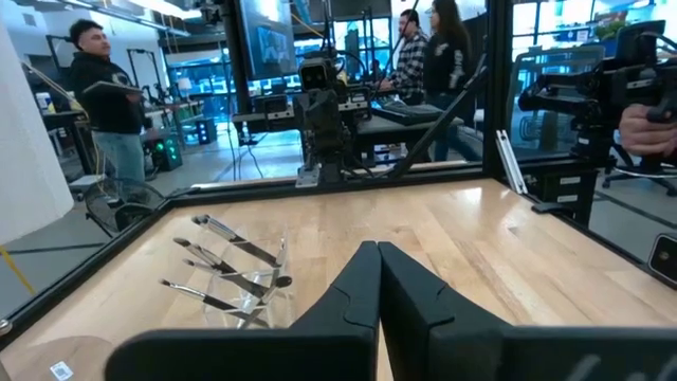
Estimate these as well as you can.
- depth of the point at column 613, row 324: 32 centimeters.
- camera distance difference the point at column 431, row 222 vs the point at column 53, row 171: 34 centimeters.
- nearer of the point at column 422, row 131 and the point at column 40, row 17: The point at column 422, row 131.
- real distance the point at column 431, row 222 to the point at column 422, row 131: 63 centimeters.
- estimated 3D distance, the point at column 614, row 265 to the point at column 613, row 324: 12 centimeters.
- farther from viewpoint the point at column 614, row 265 vs the point at column 578, row 144: The point at column 578, row 144.
- Euclidean the point at column 578, row 144–the point at column 40, row 17: 569 centimeters.
